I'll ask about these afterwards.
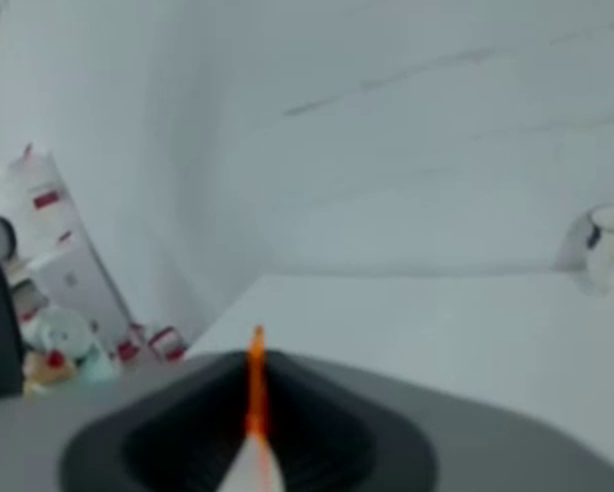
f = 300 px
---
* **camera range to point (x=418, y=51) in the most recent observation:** 0.34 m
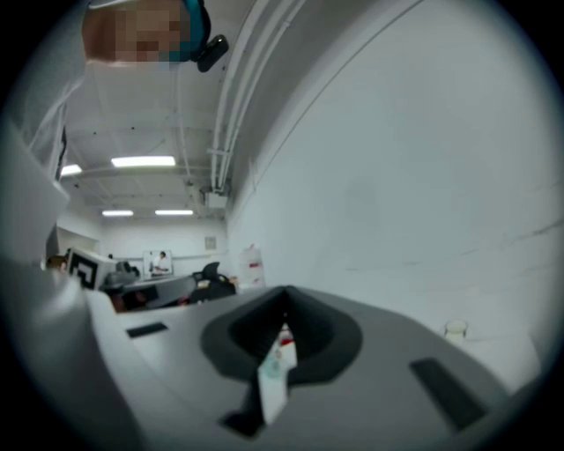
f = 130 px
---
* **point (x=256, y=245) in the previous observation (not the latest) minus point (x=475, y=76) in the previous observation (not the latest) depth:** 0.34 m
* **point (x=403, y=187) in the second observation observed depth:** 0.37 m
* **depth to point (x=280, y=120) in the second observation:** 1.19 m
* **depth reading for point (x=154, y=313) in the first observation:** 1.20 m
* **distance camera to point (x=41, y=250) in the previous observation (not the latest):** 1.13 m
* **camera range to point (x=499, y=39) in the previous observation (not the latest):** 0.29 m
